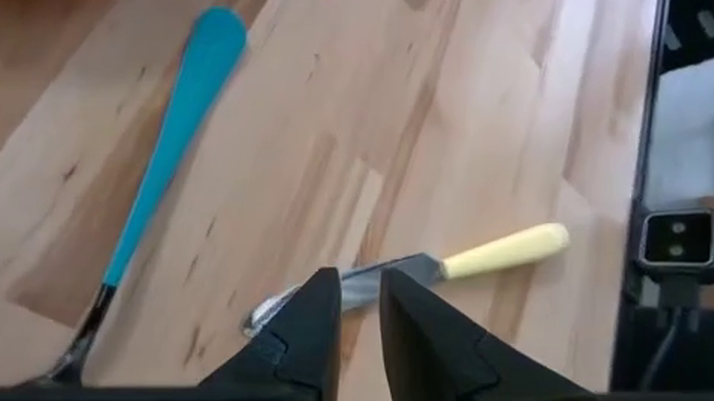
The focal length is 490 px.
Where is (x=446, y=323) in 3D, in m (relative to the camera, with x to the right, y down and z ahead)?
(0.014, 0.020, 0.079)

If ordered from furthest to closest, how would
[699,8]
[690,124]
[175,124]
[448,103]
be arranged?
[690,124], [699,8], [448,103], [175,124]

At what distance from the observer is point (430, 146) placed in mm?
254

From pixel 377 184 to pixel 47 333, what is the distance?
14.3 centimetres

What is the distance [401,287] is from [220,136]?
0.369 ft

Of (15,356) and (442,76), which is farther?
(442,76)

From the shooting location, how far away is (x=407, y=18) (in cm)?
25.7

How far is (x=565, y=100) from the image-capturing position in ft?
1.149

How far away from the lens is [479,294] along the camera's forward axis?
0.262 metres

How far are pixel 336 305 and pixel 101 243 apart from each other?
3.92 inches

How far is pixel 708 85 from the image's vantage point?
11.695 ft

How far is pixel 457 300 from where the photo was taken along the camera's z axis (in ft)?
0.821

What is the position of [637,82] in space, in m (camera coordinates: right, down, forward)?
(0.239, -0.101, 0.435)

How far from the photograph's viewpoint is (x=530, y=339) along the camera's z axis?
0.938 ft

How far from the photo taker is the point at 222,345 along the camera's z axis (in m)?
0.169

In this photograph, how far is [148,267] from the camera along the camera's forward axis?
0.157m

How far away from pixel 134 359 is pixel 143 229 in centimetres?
4.2

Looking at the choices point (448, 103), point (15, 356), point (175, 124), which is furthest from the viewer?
point (448, 103)

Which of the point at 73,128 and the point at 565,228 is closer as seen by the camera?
the point at 73,128

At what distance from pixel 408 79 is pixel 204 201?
0.129 meters

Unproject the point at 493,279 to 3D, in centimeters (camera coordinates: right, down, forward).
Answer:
(7.4, 4.3, 27.1)

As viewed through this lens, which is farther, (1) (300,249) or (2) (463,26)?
(2) (463,26)

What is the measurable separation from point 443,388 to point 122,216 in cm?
12.6
